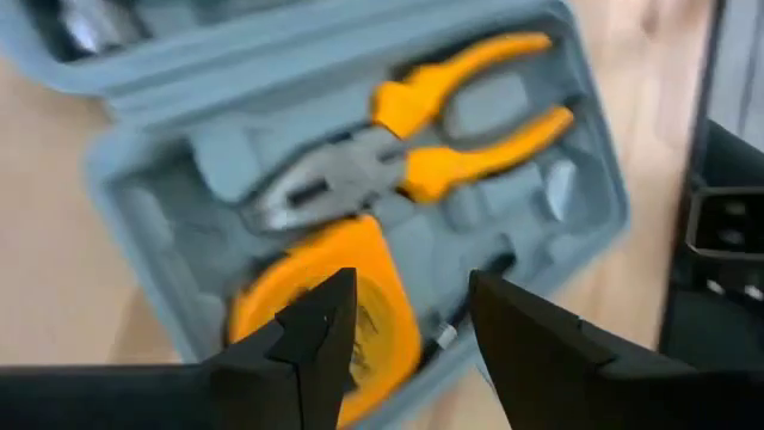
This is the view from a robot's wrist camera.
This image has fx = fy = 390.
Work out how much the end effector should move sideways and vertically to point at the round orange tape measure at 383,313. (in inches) Left: 0in and down: 1in.
